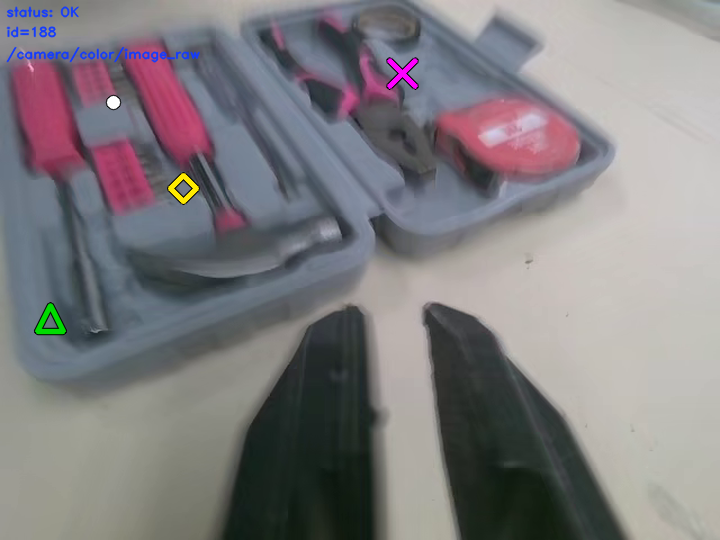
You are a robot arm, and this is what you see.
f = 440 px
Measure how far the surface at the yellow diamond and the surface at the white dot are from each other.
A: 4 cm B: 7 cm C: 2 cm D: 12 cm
B: 7 cm
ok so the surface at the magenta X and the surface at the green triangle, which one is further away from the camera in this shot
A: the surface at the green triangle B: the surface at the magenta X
B: the surface at the magenta X
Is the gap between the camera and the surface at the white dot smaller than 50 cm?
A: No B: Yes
B: Yes
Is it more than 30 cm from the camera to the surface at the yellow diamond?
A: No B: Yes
A: No
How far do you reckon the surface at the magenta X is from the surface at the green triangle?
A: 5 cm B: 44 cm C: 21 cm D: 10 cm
C: 21 cm
